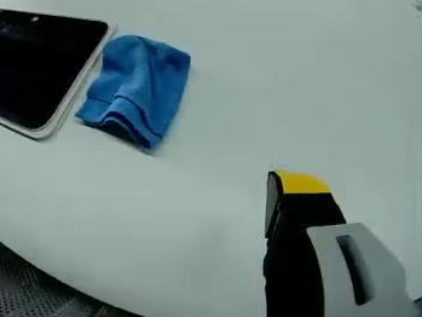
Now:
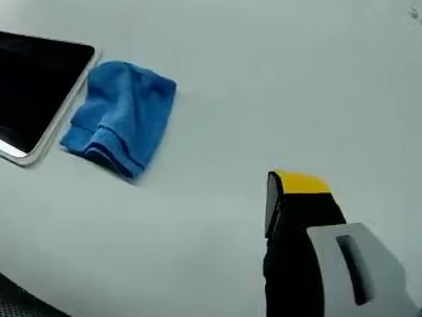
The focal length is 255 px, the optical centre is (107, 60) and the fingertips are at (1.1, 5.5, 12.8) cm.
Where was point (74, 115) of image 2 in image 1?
[89, 88]
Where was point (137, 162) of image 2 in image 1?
[154, 132]
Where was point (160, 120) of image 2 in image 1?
[176, 91]
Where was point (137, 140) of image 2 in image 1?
[153, 111]
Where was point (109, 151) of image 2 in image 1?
[128, 120]
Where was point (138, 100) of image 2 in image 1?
[154, 72]
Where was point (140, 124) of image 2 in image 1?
[156, 95]
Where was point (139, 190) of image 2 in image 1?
[156, 161]
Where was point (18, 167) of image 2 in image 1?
[32, 140]
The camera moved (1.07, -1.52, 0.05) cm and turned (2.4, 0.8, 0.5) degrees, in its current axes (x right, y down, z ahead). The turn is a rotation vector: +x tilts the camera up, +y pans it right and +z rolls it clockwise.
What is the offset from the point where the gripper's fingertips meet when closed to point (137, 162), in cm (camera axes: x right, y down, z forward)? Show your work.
Same point in image 1: (154, 132)
Lens distortion: too large to triangulate
Depth by eye ≈ 18.4 cm
Right of the camera ≈ 2.3 cm
Down from the camera ≈ 7.9 cm
From the fingertips = (right, down, depth) − fingertips = (2.3, 7.9, 18.4) − (1.1, 5.5, 12.8) = (1.2, 2.4, 5.6) cm
Between the fingers? no
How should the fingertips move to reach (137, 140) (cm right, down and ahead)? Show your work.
Same point in image 1: (153, 111)
Lens distortion: too large to triangulate
Depth by eye ≈ 19.7 cm
Right of the camera ≈ 2.4 cm
Down from the camera ≈ 6.5 cm
From the fingertips = (right, down, depth) − fingertips = (2.4, 6.5, 19.7) − (1.1, 5.5, 12.8) = (1.3, 1.0, 6.9) cm
Between the fingers? no
